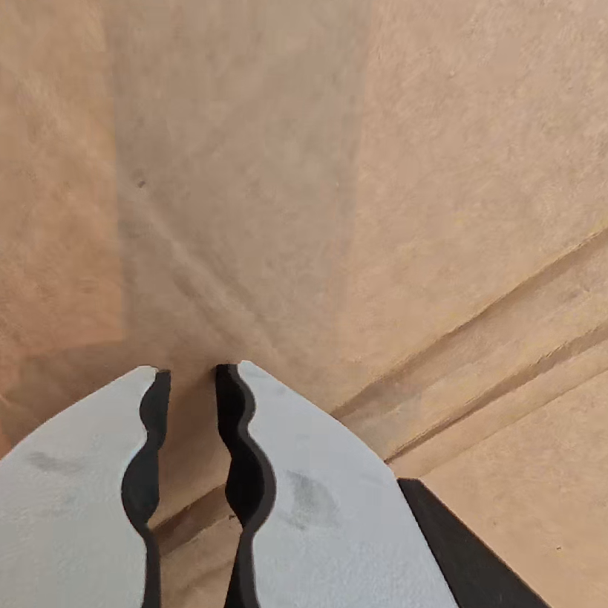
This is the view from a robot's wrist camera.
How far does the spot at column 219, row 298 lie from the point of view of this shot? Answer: Approx. 144 millimeters
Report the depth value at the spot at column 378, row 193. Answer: Approx. 140 millimeters
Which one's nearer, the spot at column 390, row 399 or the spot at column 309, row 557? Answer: The spot at column 309, row 557
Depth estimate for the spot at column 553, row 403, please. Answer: Approx. 162 millimeters
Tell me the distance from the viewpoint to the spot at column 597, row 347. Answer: Approx. 158 millimeters
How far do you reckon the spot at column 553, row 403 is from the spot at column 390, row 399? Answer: Approx. 40 millimeters
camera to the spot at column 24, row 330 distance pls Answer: Approx. 140 millimeters
